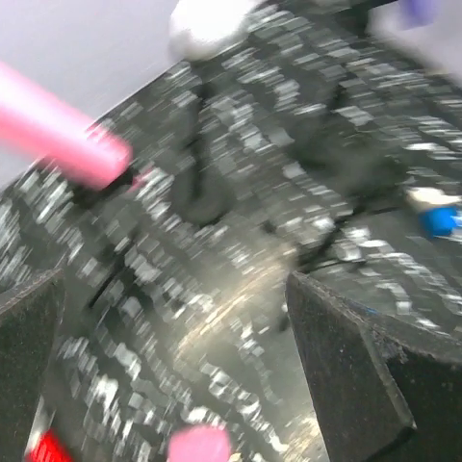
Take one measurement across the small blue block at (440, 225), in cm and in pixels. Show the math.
Actual size ≈ 4.6 cm
Opposite edges: (438, 208), (442, 236)
Size in the image = √((442 − 438)² + (236 − 208)²) = 28 px
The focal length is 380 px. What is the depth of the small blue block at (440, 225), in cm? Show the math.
Distance = focal length × actual size ÷ size in the image = 380 × 4.6 ÷ 28 = 62.4 cm
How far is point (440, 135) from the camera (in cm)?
69.2
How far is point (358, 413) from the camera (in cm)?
9.2
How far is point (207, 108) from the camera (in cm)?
75.3
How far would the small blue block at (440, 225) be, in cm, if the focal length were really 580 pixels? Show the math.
Distance = focal length × actual size ÷ size in the image = 580 × 4.6 ÷ 28 = 95.3 cm
